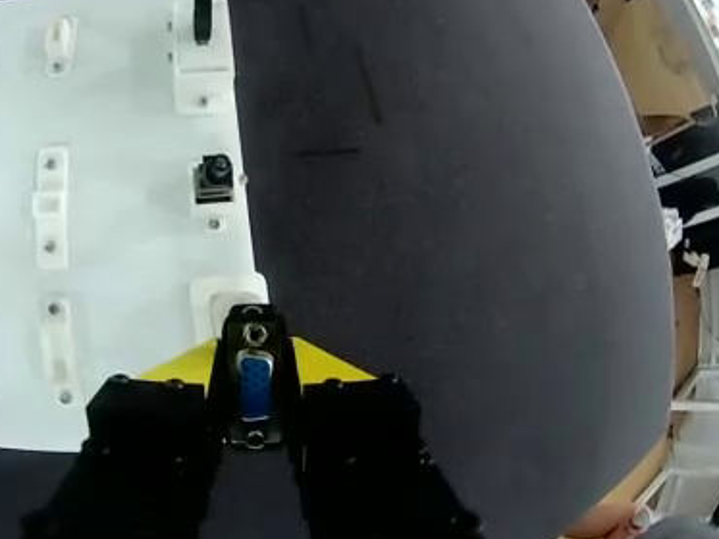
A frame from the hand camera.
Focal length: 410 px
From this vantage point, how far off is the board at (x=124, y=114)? That's 16.2 cm.
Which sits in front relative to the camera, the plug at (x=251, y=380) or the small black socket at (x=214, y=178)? It looks like the plug is nearer.
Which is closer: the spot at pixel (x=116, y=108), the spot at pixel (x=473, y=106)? Going with the spot at pixel (x=116, y=108).
